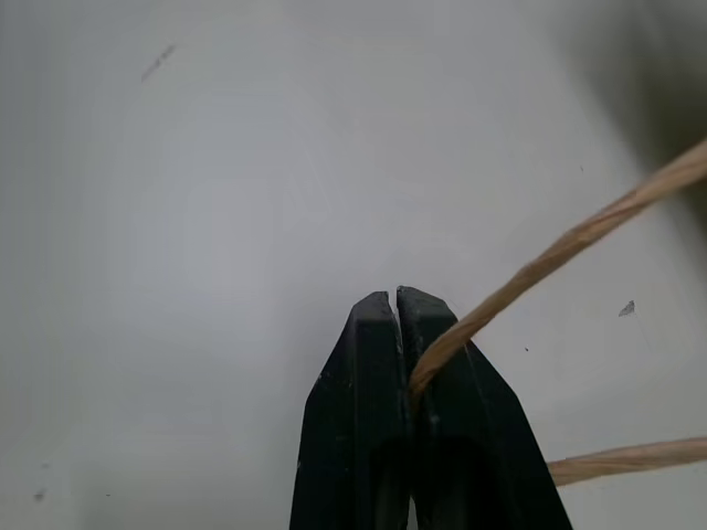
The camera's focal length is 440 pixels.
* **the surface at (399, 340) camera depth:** 7 cm
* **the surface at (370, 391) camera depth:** 6 cm
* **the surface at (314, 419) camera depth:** 6 cm
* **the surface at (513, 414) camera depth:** 6 cm
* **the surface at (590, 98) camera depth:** 15 cm
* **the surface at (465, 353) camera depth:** 7 cm
